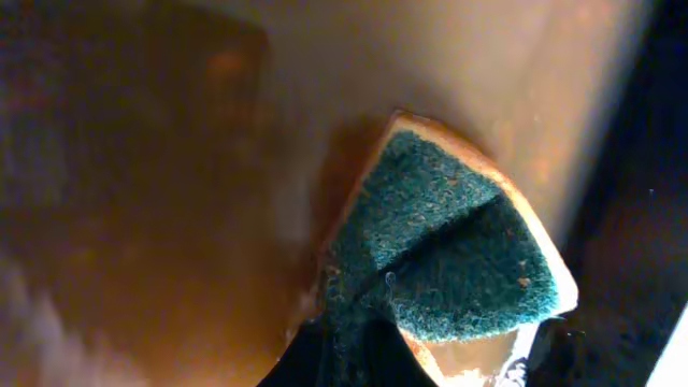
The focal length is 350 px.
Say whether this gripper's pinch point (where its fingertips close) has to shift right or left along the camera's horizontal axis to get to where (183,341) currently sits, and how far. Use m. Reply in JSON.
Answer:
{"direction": "left", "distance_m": 0.037}

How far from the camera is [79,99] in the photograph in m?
0.06

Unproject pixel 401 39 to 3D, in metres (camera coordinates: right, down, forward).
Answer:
(0.012, -0.036, 0.080)

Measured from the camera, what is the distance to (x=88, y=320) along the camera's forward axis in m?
0.07

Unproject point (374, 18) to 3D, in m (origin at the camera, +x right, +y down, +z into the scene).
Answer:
(0.006, -0.038, 0.076)

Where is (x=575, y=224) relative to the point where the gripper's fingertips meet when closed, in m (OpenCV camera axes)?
(0.072, -0.025, 0.012)

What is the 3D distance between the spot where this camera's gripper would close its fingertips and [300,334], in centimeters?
2.6

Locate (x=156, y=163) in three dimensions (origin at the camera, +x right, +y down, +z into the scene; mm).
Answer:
(-36, -6, 66)

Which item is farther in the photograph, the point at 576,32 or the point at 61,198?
the point at 576,32

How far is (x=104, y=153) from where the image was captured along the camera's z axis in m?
0.06

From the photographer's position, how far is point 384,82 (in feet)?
0.27

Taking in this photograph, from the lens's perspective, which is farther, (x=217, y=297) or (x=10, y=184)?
(x=217, y=297)

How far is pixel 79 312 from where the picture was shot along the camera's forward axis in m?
0.07

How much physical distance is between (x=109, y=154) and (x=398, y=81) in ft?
0.20

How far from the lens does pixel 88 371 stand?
0.07 meters

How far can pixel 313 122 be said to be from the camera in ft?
0.26

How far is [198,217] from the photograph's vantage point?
0.07 metres

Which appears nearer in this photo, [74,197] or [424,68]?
[74,197]

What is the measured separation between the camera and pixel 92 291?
68 millimetres

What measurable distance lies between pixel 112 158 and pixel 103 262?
0.02 metres

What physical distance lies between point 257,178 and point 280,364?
1.47 inches

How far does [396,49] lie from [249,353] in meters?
0.08

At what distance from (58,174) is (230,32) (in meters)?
0.04
